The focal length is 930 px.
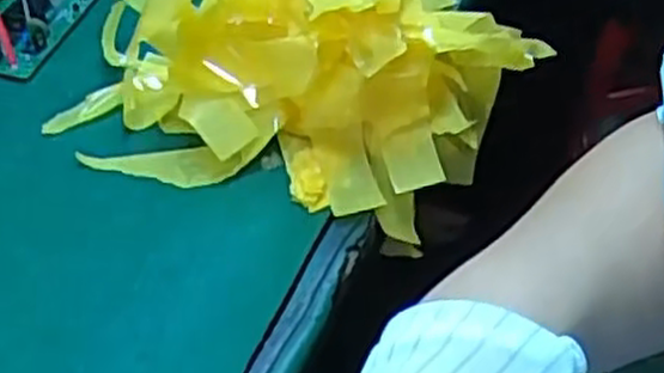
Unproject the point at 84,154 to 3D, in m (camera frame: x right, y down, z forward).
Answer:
(-0.130, -0.017, 0.494)

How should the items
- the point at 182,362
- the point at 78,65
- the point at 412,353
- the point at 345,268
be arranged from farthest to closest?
1. the point at 78,65
2. the point at 345,268
3. the point at 182,362
4. the point at 412,353

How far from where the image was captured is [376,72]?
45.0 cm

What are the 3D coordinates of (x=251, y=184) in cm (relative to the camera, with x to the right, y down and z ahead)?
(-4.1, -0.1, 48.5)

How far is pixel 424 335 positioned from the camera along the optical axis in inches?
11.01

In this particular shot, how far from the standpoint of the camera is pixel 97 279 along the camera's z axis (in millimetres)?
442

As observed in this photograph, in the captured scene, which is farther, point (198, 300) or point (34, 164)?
point (34, 164)

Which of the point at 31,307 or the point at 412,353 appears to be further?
the point at 31,307

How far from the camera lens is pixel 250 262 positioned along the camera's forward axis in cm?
45.0

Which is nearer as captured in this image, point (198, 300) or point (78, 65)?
point (198, 300)

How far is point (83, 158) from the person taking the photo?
49.3 centimetres

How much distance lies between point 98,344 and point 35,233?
75mm

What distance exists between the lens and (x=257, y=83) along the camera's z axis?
1.593ft

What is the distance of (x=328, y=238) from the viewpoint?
0.462m

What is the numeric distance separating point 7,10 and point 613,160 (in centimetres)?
37.9

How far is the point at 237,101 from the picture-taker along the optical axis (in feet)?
1.600

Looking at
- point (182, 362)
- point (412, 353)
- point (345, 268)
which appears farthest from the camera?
point (345, 268)

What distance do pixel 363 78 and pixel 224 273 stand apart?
11.5 centimetres

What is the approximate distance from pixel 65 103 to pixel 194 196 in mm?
104

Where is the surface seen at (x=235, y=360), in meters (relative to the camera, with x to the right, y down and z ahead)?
(-0.042, 0.076, 0.412)

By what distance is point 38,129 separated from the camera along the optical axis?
508 mm

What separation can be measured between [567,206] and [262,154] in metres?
0.180

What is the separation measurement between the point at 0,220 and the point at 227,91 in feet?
0.422
